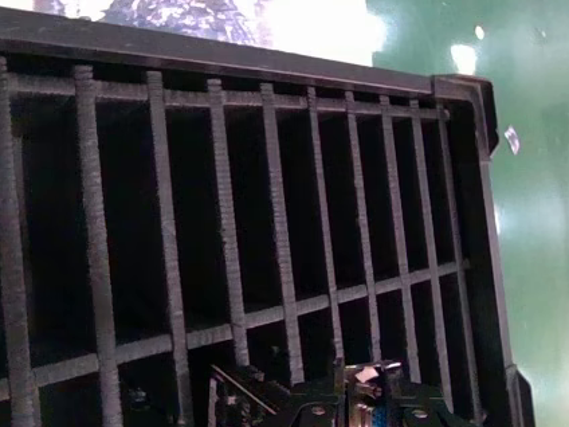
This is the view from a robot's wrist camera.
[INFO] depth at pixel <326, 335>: 37cm
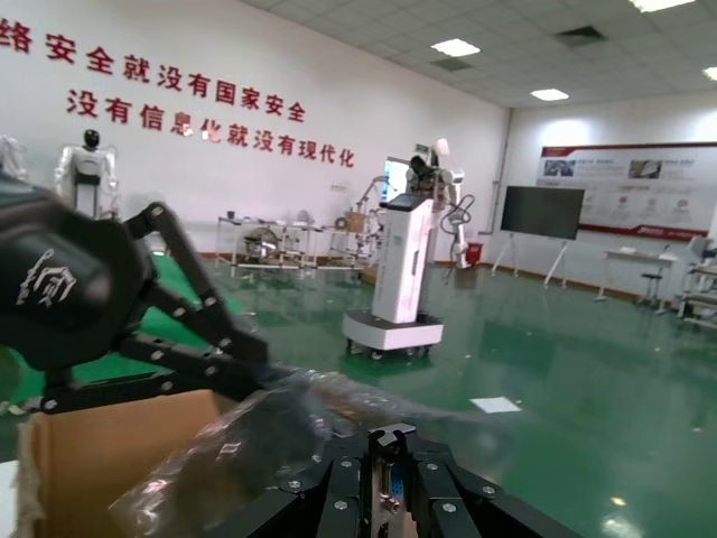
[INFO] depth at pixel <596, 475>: 200cm
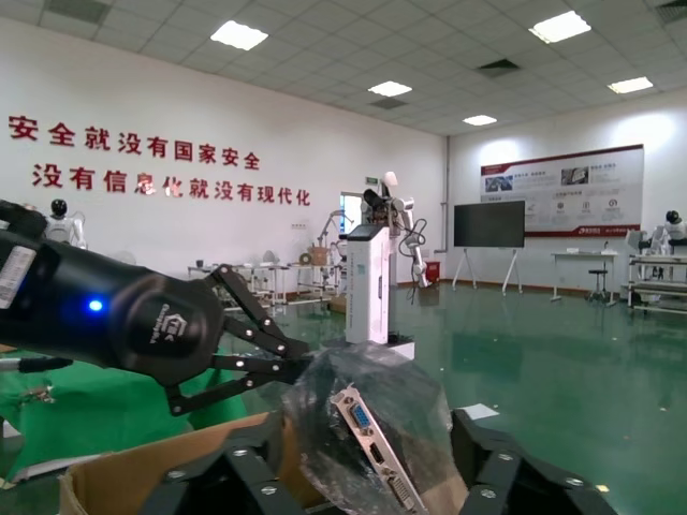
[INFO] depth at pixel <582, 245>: 678cm
